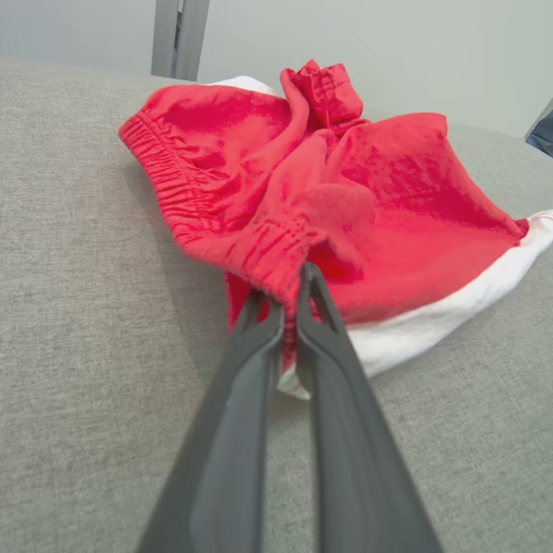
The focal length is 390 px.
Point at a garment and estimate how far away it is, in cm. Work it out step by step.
Location: (388, 227)
Edge pixels: (175, 86), (460, 322)
Size in pixels = sqrt((460 - 175)^2 + (322 - 86)^2) = 370 px
True size ≈ 21.1 cm
Distance from the camera = focal length * true size / size in pixels = 390 * 21.1 / 370 = 22.2 cm
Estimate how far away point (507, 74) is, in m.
0.909
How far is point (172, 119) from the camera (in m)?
0.229
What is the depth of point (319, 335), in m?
0.081
